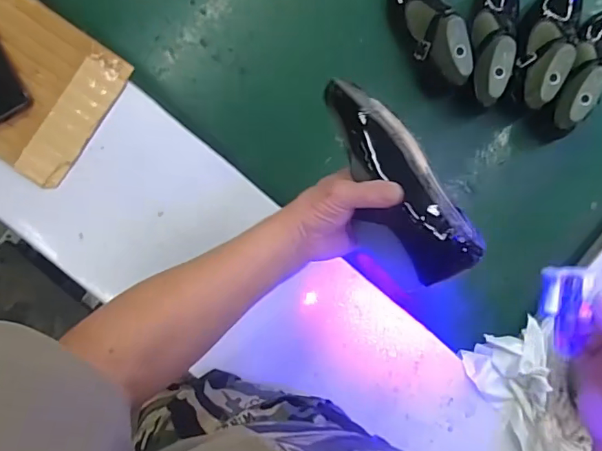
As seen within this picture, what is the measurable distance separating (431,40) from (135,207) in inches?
18.08

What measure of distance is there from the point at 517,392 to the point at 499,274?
0.167 m

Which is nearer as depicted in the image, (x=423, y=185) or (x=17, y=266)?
(x=423, y=185)

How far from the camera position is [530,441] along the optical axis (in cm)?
67.5

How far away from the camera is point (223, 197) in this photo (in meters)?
0.652

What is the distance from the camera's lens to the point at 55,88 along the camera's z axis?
62.0cm

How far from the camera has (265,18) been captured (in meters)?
0.716

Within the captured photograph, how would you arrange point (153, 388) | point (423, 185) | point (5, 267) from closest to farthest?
point (153, 388)
point (423, 185)
point (5, 267)

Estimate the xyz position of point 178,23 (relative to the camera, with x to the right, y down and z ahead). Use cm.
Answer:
(-17.5, -28.5, 68.7)

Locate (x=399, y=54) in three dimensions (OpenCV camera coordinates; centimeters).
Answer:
(14.1, -25.1, 74.8)

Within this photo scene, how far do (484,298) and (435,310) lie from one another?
7.2 cm

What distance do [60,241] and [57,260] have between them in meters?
0.025

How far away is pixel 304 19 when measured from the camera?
0.728 meters

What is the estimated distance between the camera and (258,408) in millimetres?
530

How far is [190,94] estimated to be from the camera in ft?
2.234

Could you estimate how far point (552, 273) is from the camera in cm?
40.3

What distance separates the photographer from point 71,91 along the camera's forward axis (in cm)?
61.9

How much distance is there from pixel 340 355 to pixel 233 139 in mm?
340

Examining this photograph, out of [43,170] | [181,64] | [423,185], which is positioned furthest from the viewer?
[181,64]

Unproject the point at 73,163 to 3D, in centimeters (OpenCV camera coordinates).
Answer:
(-30.0, -8.1, 61.8)

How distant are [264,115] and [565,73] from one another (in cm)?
40.6

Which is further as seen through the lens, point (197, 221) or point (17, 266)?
point (17, 266)

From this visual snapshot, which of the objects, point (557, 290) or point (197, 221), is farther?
point (197, 221)
